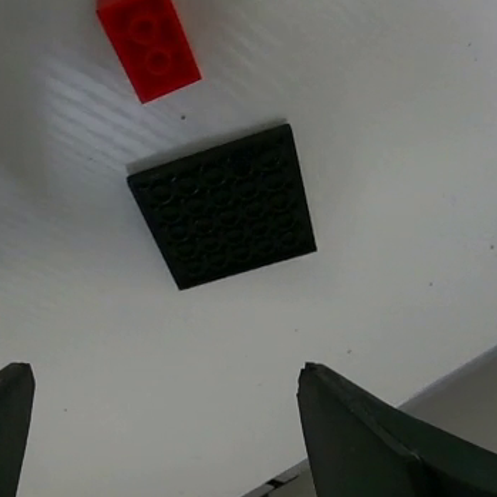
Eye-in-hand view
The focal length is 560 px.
1. After a 9 centimeters push forward along its pointing axis, is the end effector still shy of the red lego brick?
no
2. Gripper needs to go left or right to reach the dark studded plate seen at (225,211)?
right
3. What's the depth to the dark studded plate? [cm] Roughly is fine.
~17 centimeters
